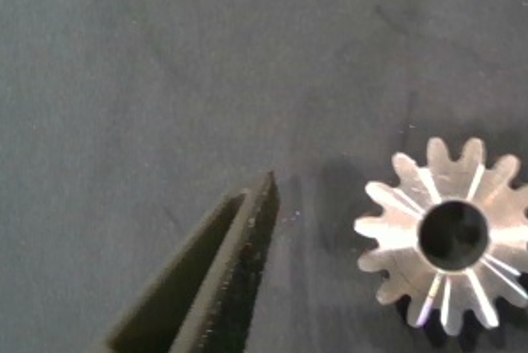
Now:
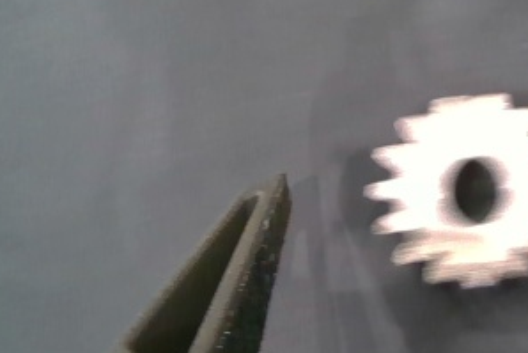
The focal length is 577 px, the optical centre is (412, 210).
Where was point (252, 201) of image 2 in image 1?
on the gripper
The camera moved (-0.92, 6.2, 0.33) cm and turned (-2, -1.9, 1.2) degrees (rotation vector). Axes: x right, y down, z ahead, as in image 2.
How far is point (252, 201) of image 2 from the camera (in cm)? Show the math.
Same point in image 1: it moves with the camera, so can't triangulate
Depth ≈ 11.2 cm
